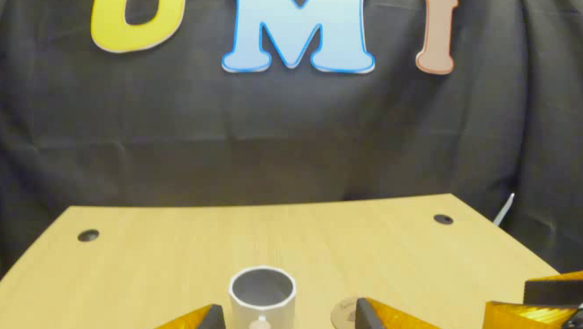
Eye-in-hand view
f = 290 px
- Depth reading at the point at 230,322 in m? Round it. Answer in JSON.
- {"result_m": 0.32}
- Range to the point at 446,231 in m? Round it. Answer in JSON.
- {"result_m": 0.58}
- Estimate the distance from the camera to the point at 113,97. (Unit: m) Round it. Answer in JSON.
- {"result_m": 0.58}
